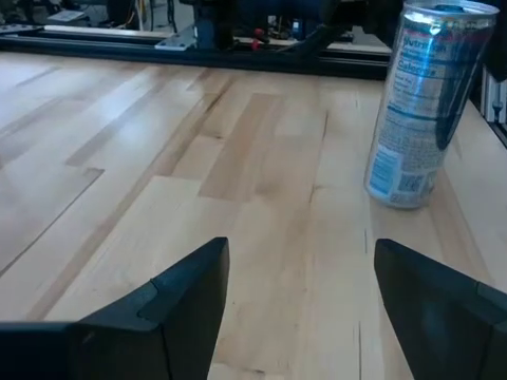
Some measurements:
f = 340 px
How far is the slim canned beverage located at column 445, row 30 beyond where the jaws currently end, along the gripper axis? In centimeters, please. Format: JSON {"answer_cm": 11.1}
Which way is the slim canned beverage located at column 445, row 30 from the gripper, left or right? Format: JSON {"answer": "right"}
